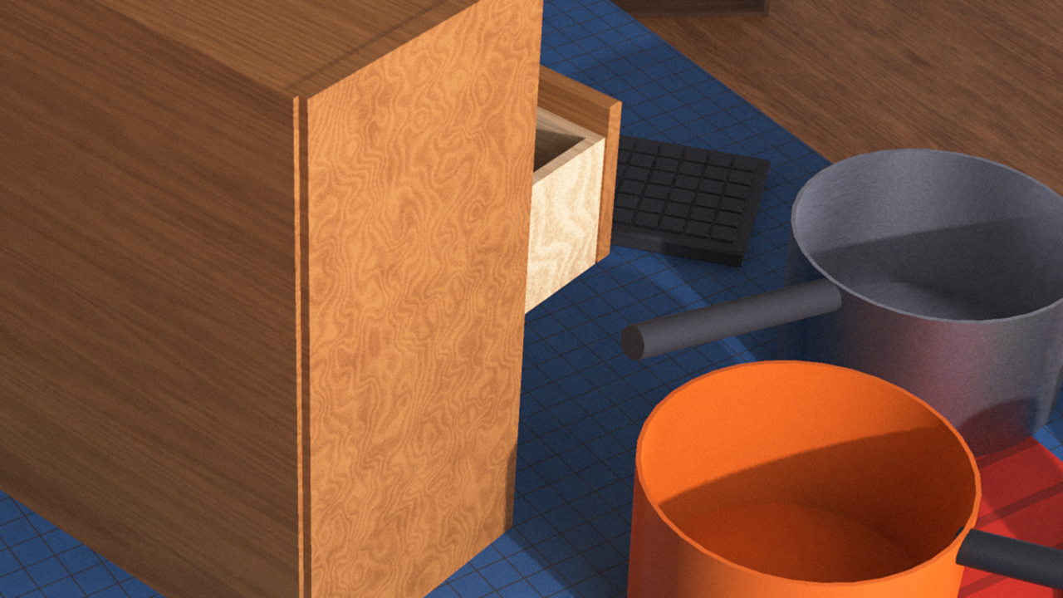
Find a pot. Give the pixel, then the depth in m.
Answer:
(922, 264), 1.734 m

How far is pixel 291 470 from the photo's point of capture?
1.311 meters

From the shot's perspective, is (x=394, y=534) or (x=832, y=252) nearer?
(x=394, y=534)

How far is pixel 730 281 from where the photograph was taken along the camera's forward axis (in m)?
1.745

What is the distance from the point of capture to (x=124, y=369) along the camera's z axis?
4.499 feet

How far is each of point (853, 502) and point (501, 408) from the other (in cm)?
24.3

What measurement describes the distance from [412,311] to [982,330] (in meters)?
0.405

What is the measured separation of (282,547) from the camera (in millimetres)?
1351

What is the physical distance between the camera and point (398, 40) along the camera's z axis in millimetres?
1214

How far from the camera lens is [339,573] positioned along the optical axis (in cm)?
137.6

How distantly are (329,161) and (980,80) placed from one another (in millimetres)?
2309

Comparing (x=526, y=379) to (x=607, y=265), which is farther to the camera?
(x=607, y=265)

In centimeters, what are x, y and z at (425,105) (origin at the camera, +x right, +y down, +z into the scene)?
(-5.5, -10.0, 124.9)

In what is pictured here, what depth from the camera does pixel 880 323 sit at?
154.0 centimetres

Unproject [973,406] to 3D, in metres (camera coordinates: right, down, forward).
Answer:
(0.286, 0.070, 1.568)

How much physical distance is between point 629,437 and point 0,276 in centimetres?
43.1

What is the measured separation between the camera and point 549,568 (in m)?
1.494

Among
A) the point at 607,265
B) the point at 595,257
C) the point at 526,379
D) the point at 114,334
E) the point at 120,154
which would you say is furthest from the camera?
the point at 607,265
